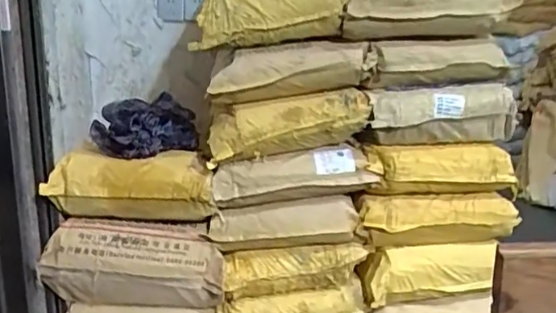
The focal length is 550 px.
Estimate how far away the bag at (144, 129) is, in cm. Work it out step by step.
Endpoints: (89, 134), (195, 119)
True size ≈ 29.2 cm
Apparent size = √((195 - 89)² + (134 - 119)²) = 107 px
Depth = focal length × true size / apparent size = 550 × 29.2 / 107 = 150.1 cm
